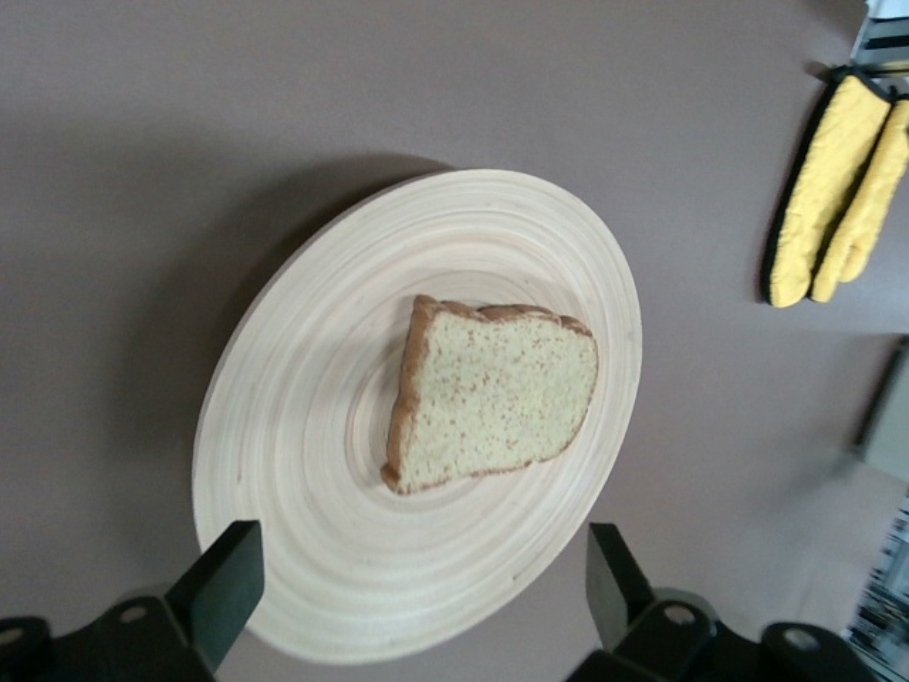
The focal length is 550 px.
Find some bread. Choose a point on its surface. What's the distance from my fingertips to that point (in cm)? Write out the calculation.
Where the fingertips would meet: at (424, 555), depth ~ 16.4 cm
Bread: at (497, 380), depth ~ 33.7 cm
Forward = object depth - fingertip depth = 33.7 - 16.4 = 17.3 cm
Right of the fingertips ~ 3.4 cm
Down from the fingertips ~ -4.2 cm
Distance = sqrt(forward**2 + right**2 + down**2) = sqrt(17.3**2 + 3.4**2 + (-4.2)**2) = 18.1 cm
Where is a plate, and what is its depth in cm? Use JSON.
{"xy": [377, 574], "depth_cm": 34.4}
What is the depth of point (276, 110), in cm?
24.7
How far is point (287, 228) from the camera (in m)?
0.268
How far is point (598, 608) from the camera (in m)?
0.135
